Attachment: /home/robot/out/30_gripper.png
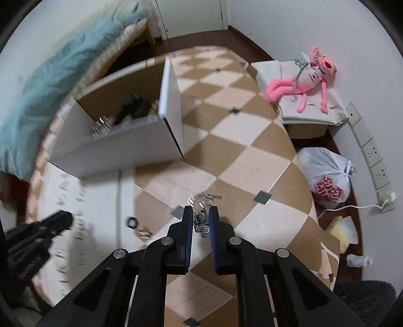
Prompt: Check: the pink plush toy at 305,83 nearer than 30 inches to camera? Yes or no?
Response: yes

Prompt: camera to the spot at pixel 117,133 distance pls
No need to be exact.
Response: 5 inches

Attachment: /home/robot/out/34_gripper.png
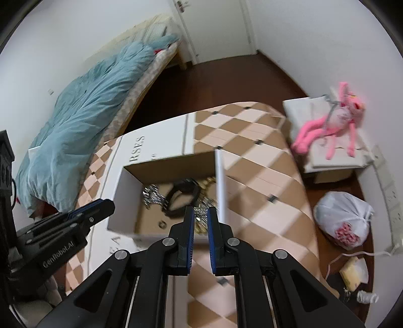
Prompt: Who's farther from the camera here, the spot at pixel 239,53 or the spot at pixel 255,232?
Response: the spot at pixel 239,53

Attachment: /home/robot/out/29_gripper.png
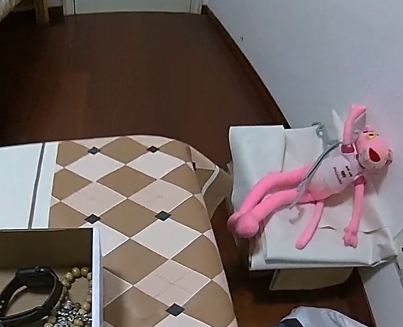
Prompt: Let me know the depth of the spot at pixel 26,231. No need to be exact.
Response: 11 inches

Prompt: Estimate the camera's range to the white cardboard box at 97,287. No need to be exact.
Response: 10 inches

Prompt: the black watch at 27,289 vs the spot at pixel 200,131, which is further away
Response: the spot at pixel 200,131

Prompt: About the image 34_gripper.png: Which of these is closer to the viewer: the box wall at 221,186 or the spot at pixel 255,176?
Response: the box wall at 221,186

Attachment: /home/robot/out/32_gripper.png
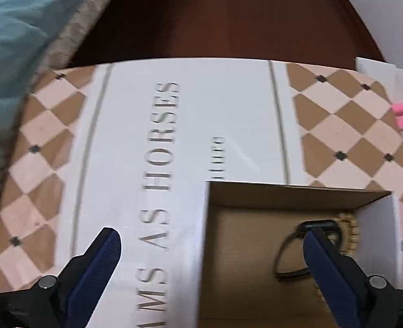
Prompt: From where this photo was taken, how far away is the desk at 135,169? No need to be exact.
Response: 10 inches

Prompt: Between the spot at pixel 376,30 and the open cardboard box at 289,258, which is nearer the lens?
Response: the open cardboard box at 289,258

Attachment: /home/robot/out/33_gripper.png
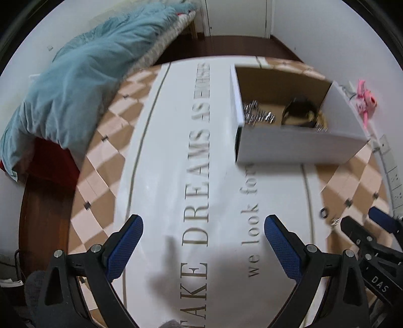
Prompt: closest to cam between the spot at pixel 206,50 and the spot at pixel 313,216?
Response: the spot at pixel 313,216

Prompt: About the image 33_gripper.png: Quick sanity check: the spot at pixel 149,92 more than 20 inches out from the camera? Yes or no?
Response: no

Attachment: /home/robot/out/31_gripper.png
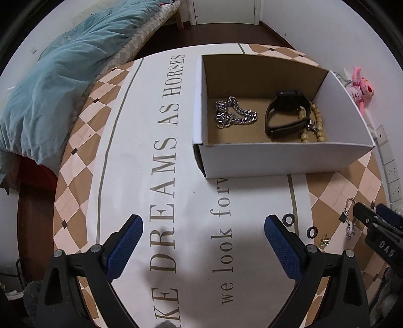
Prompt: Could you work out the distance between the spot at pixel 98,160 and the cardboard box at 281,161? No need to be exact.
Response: 9 inches

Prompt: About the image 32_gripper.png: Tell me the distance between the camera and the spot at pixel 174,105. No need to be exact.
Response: 11 inches

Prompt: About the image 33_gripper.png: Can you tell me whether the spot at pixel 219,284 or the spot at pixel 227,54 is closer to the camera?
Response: the spot at pixel 219,284

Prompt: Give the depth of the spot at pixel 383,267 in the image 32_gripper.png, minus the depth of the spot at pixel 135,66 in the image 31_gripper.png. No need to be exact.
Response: -3 inches

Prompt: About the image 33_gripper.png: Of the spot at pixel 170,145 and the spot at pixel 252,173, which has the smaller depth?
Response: the spot at pixel 252,173

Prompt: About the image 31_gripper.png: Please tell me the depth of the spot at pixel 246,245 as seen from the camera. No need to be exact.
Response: 5 inches

